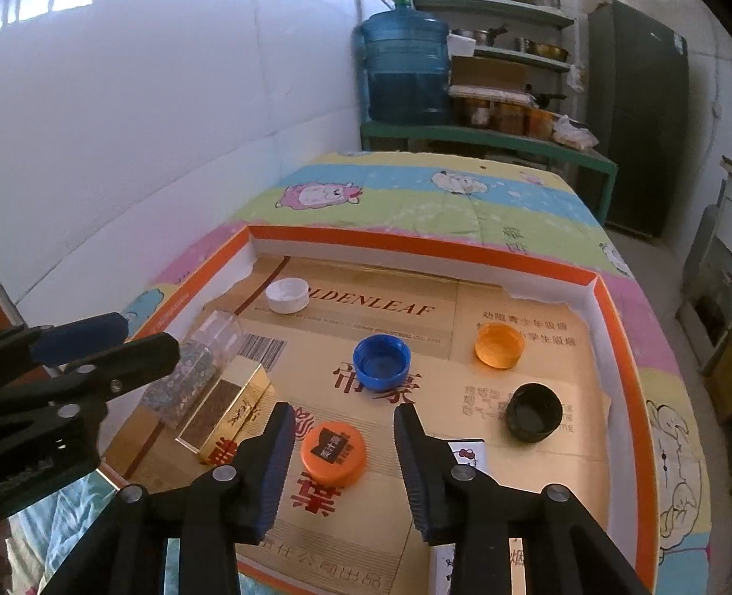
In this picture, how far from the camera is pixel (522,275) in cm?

about 22.3 cm

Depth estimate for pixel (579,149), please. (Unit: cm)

about 75.2 cm

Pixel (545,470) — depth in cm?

about 12.4 cm

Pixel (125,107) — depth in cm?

about 20.7 cm

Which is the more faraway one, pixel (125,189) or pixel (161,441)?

pixel (125,189)

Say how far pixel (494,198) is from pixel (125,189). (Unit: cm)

about 43.6 cm

